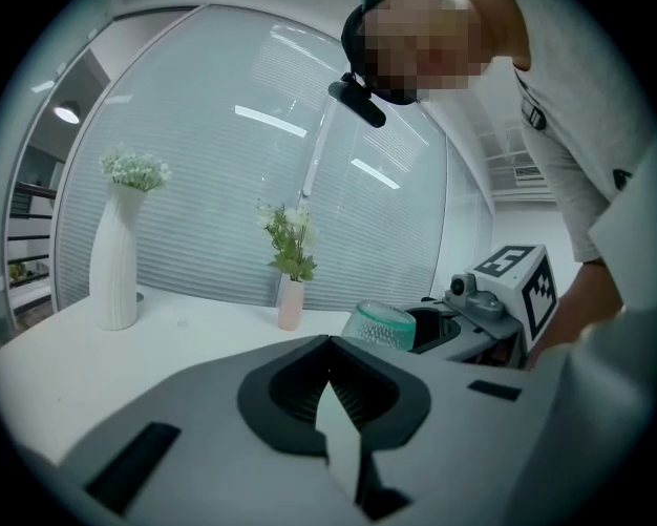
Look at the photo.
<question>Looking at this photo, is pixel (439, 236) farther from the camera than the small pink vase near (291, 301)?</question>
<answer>yes</answer>
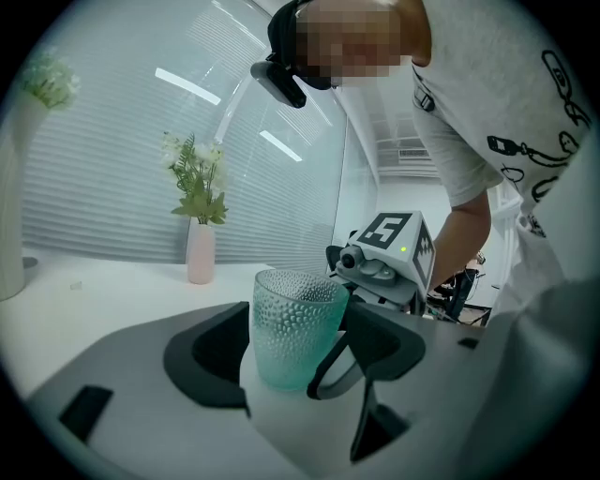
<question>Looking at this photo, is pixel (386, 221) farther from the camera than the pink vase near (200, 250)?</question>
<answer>no</answer>
